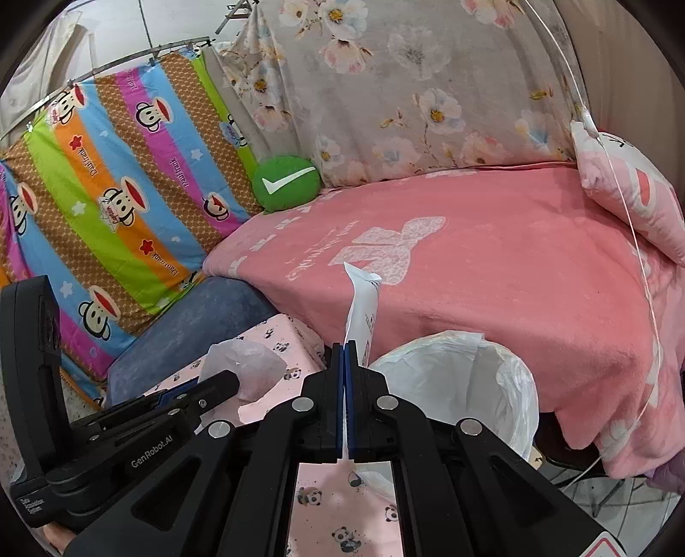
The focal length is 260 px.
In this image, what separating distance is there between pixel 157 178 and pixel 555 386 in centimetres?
137.5

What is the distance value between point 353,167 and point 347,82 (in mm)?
405

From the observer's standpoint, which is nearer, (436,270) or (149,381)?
(436,270)

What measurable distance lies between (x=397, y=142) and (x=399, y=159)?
79mm

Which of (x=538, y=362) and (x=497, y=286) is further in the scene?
(x=497, y=286)

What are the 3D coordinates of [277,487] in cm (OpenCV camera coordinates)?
(-1.6, 4.7, 4.8)

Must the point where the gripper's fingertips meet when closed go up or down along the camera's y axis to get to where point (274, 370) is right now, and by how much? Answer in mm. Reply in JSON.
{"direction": "down", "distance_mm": 22}

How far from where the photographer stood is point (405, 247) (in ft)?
1.852

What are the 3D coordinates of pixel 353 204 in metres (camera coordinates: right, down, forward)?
(0.034, -0.312, 0.950)

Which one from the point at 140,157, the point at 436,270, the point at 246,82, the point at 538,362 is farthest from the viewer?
the point at 246,82

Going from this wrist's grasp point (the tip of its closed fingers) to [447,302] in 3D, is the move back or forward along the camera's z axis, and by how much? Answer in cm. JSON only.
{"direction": "forward", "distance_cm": 26.7}

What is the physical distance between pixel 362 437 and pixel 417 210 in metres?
0.708

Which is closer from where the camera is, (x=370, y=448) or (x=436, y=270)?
(x=370, y=448)

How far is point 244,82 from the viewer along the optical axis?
3.036 ft

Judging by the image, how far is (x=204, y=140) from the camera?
98.5 cm

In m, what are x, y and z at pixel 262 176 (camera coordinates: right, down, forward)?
(-0.420, -0.575, 1.232)

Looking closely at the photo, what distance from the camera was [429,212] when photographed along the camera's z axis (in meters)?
0.658

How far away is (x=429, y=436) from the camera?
6.5 cm

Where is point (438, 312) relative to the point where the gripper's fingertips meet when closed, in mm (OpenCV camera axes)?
(147, 0, 268)

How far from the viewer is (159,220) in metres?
0.894

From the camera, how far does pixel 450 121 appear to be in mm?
716

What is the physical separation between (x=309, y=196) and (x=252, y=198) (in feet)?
1.004

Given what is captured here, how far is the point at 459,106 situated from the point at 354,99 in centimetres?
40.8

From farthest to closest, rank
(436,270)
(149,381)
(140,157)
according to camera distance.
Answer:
(140,157) → (149,381) → (436,270)

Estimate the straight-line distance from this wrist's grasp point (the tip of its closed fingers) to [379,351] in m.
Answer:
0.428

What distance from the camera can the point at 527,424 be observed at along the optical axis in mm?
214

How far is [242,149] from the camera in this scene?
116.6 centimetres
